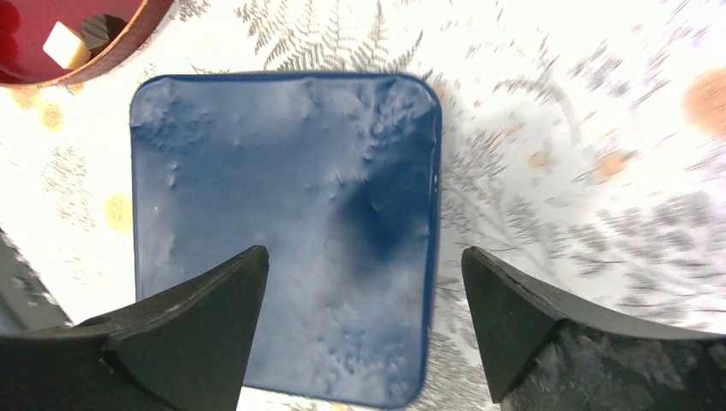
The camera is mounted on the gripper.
Input: The chocolate located at <102, 27> - right of the hand or not?
Options: Yes | No
Output: No
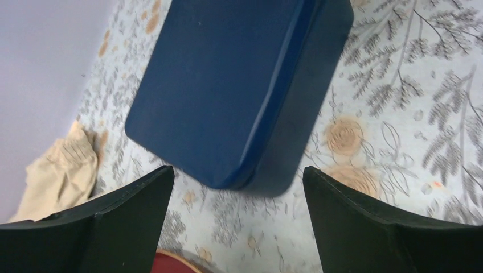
Input: The red plate located at <166, 261> - right of the hand or not?
Options: Yes | No
Output: No
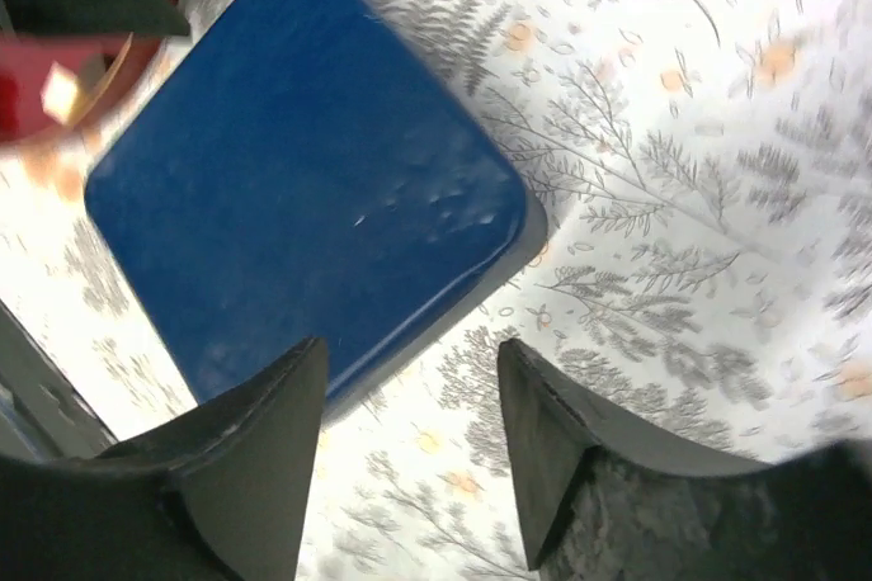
Input: The red plate located at <18, 57> - right of the hand or not?
Options: Yes | No
Output: No
